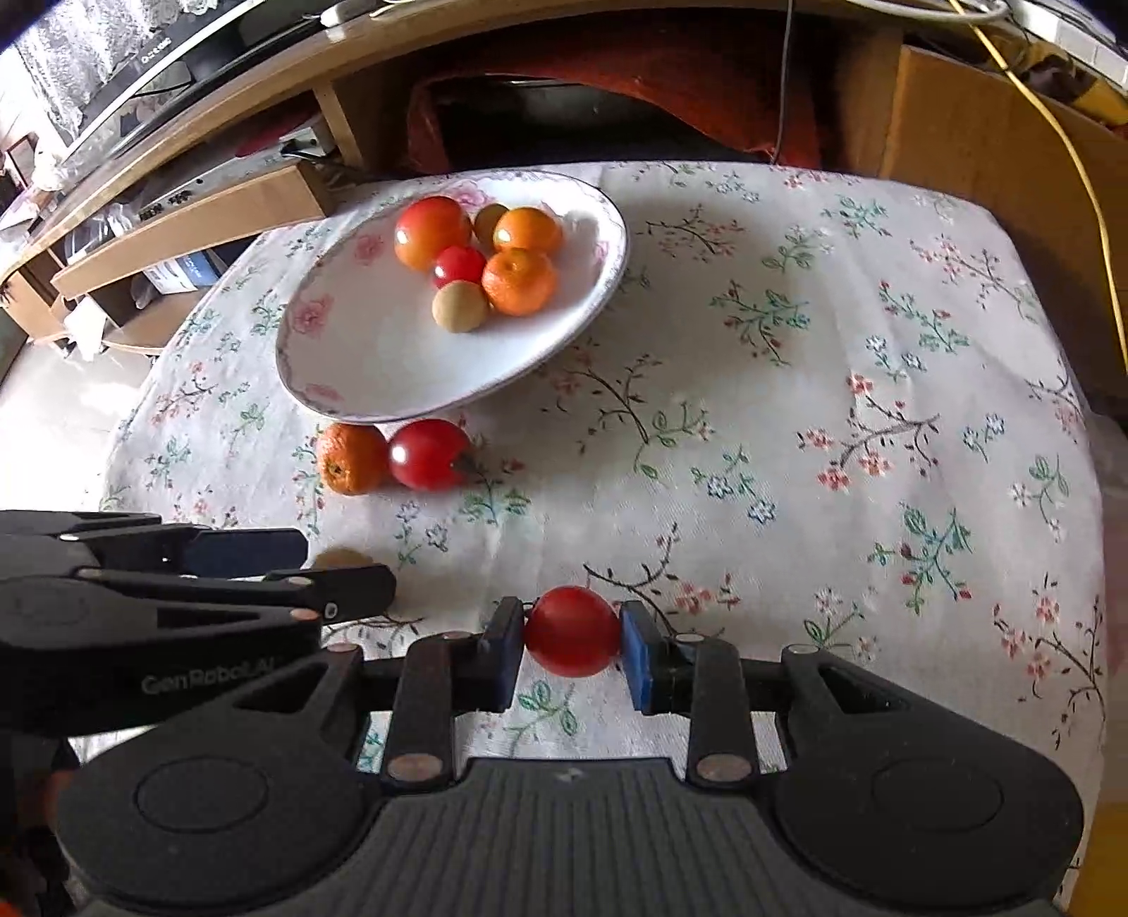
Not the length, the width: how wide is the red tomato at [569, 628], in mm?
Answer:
I'd say 25 mm.
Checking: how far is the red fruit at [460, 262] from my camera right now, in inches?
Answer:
The red fruit at [460, 262] sits about 9.4 in away.
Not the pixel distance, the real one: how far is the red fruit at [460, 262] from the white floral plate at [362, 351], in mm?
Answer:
67 mm or so.
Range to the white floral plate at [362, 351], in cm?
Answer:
The camera is 24.8 cm from the white floral plate at [362, 351].
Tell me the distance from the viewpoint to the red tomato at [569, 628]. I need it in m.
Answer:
Looks like 0.132 m.
